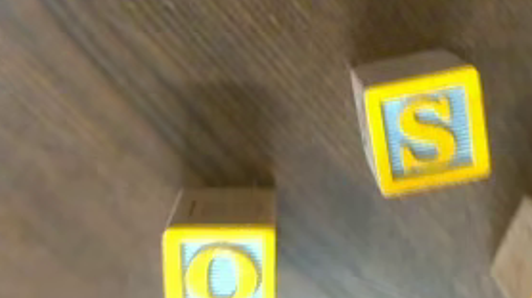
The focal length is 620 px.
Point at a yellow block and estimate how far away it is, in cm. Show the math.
Position in the image: (416, 90)
Opposite edges: (364, 133), (484, 109)
Apparent span = √((484 - 364)² + (133 - 109)²) = 122 px
Real span ≈ 3.2 cm
Depth = focal length · real span / apparent span = 620 · 3.2 / 122 = 16.3 cm
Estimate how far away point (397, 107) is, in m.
0.162
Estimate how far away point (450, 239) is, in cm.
20.7
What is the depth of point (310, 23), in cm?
18.5
